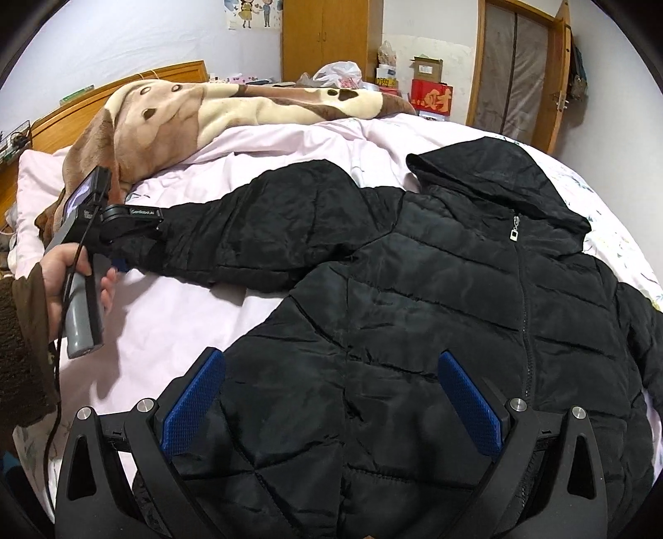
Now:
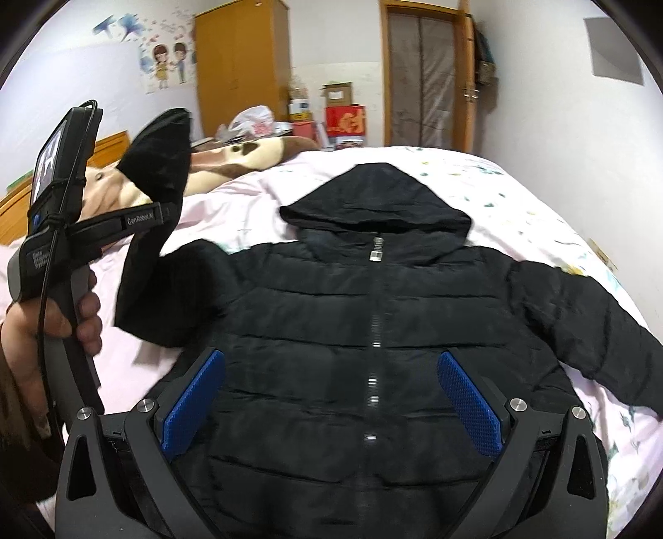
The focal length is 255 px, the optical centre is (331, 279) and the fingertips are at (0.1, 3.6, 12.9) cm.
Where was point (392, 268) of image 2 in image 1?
[529, 252]
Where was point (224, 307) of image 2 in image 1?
[357, 248]
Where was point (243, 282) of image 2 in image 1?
[376, 223]
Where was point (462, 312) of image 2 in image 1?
[588, 317]
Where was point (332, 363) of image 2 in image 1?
[485, 342]
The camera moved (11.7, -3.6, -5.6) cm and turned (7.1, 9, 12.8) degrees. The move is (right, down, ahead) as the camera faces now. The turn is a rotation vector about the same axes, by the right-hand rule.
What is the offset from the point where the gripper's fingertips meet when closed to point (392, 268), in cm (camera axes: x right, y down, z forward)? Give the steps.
In image 1: (529, 252)
Lens distortion: too large to triangulate
Estimated depth ≈ 35.0 cm
Right of the camera ≈ 8.5 cm
Down from the camera ≈ -1.6 cm
From the fingertips = (right, down, depth) - fingertips = (8.5, -1.6, 35.0) - (0.1, 3.6, 12.9) = (8.4, -5.2, 22.1) cm
Between the fingers? no
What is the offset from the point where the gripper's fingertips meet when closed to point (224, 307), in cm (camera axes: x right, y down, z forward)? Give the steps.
In image 1: (357, 248)
Lens distortion: too large to triangulate
Estimated depth ≈ 30.3 cm
Right of the camera ≈ -13.6 cm
Down from the camera ≈ 3.5 cm
From the fingertips = (right, down, depth) - fingertips = (-13.6, 3.5, 30.3) - (0.1, 3.6, 12.9) = (-13.7, -0.1, 17.4) cm
Between the fingers? no
